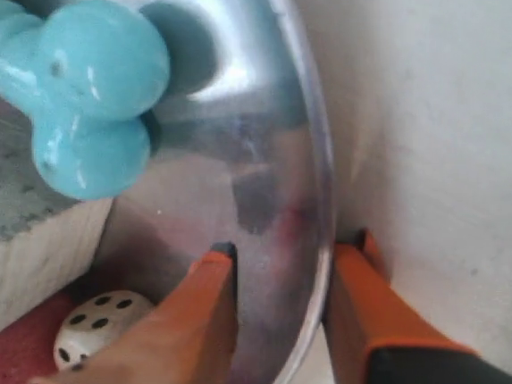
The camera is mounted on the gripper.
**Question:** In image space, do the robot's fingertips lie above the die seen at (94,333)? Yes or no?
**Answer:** yes

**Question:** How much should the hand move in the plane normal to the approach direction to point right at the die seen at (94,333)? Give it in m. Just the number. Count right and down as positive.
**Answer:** -0.058, 0.026

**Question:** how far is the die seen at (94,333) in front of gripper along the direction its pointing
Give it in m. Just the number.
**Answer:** 0.008

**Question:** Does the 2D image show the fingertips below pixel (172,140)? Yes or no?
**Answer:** yes

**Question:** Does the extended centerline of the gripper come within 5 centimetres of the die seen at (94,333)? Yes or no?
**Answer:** no

